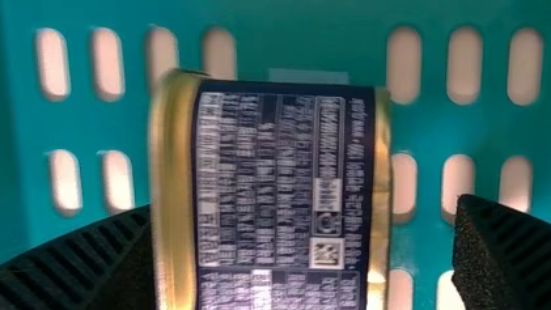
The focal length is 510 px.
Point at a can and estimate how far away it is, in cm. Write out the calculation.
Position in the image: (282, 271)
Endpoints: (156, 267), (386, 267)
Apparent size = 386 - 156 = 230 px
True size ≈ 5.1 cm
Depth = focal length · true size / apparent size = 510 · 5.1 / 230 = 11.3 cm
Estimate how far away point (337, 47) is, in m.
0.157
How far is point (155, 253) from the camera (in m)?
0.113
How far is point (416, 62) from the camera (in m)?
0.157
